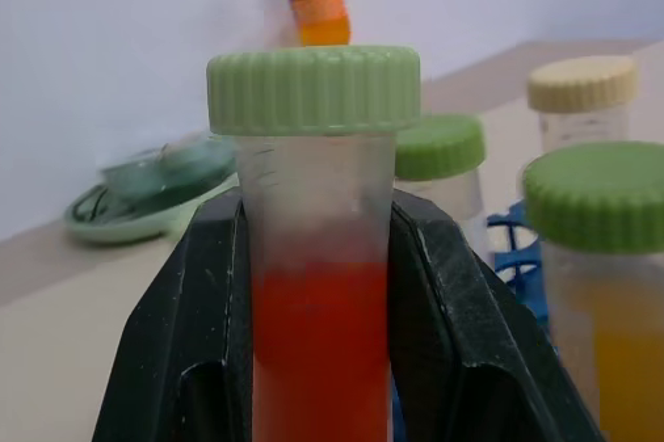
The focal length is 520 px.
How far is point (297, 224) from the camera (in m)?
0.078
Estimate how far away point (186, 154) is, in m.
0.524
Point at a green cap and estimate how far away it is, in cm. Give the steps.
Pixel: (318, 91)
Endpoints: (207, 91), (419, 91)
Span in pixels = 419 − 207 = 212 px
Actual span ≈ 3.1 cm
Distance from the camera = focal length × actual span ÷ span in pixels = 520 × 3.1 ÷ 212 = 7.6 cm
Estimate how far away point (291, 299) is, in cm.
8.0
